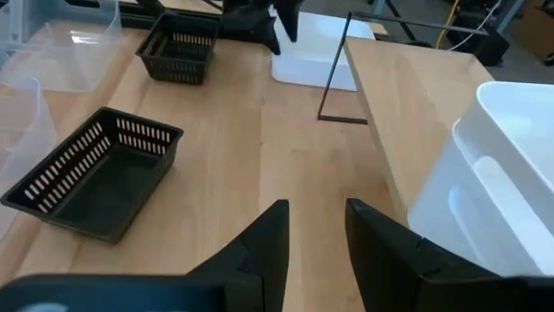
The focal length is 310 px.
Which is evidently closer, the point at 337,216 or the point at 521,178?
the point at 521,178

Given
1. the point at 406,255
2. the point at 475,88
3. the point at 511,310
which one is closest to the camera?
the point at 511,310

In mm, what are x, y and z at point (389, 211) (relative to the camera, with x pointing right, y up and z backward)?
(152, -75, -413)

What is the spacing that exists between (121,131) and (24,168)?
4.22 inches

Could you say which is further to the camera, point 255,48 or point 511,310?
point 255,48

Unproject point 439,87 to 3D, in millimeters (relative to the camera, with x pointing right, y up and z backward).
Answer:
(194, 82, -364)

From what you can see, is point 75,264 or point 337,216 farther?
point 337,216

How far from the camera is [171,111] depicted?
0.489 m

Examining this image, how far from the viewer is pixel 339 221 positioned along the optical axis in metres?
0.393

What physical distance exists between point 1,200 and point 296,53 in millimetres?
523

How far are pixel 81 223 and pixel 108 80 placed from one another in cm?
27.1

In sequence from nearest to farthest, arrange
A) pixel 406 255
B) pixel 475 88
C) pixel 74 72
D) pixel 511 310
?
pixel 511 310 → pixel 406 255 → pixel 475 88 → pixel 74 72

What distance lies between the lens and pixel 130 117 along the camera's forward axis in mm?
392

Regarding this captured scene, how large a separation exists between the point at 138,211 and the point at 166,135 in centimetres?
9.8

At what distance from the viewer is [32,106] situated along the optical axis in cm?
45.5

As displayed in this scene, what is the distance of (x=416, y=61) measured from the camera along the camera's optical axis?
399 millimetres

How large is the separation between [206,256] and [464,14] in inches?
149.26

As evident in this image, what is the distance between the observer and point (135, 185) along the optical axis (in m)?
0.388

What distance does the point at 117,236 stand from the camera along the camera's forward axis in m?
0.325

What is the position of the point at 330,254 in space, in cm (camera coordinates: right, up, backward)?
(6.3, -11.5, -36.1)

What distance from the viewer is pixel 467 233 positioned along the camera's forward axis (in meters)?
0.178

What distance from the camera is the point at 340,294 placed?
13.01 inches

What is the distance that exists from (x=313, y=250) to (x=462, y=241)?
0.202 metres
